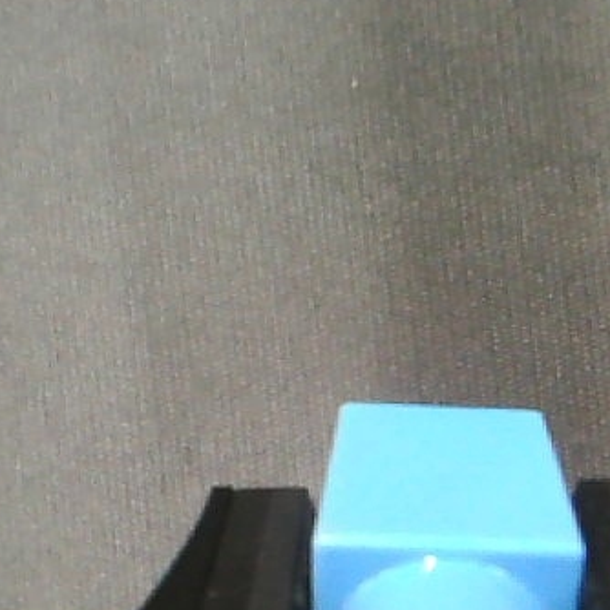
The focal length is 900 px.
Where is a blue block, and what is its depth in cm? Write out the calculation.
Pixel: (448, 548)
Edges: (313, 581), (578, 592)
Apparent span = sqrt((578 - 313)^2 + (592 - 581)^2) = 265 px
Physical span: about 2.6 cm
Distance = focal length * physical span / apparent span = 900 * 2.6 / 265 = 8.8 cm
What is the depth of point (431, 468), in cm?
10.2
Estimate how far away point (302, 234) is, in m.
0.237
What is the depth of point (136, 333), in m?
0.242
